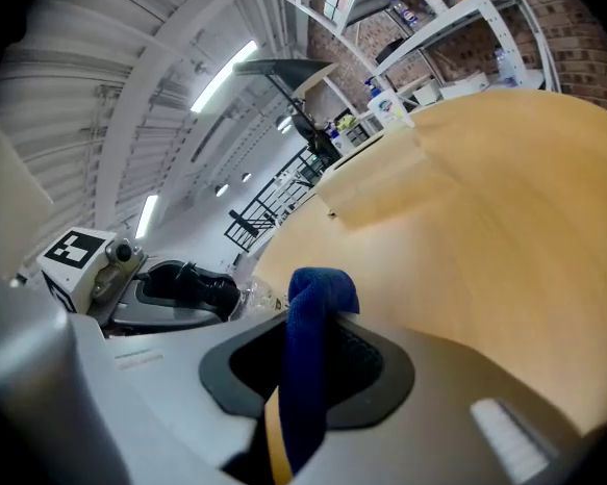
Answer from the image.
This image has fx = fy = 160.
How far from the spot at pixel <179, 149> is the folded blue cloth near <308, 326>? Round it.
~3.9 meters
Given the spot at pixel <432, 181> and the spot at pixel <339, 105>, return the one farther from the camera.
the spot at pixel <339, 105>
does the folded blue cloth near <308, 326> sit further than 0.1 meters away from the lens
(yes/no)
no
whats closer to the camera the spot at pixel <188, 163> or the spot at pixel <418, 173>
the spot at pixel <418, 173>
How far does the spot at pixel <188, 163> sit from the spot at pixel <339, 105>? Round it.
~3.6 meters
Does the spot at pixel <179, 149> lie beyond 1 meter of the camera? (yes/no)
yes
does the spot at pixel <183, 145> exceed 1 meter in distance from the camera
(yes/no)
yes
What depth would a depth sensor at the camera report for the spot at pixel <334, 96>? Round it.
~2.4 meters
